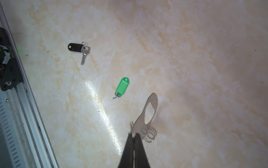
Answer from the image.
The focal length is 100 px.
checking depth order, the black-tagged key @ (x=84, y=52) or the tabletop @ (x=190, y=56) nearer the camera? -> The tabletop.
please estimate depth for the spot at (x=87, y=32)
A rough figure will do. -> 29 centimetres.
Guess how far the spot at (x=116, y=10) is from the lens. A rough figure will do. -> 28 centimetres.
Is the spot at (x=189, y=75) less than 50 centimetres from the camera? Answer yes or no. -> Yes.
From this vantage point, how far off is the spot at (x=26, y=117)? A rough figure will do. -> 29 centimetres.
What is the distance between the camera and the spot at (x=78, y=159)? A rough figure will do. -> 26 centimetres.
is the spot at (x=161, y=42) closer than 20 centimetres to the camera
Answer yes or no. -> No.
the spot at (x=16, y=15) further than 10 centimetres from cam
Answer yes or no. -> Yes.
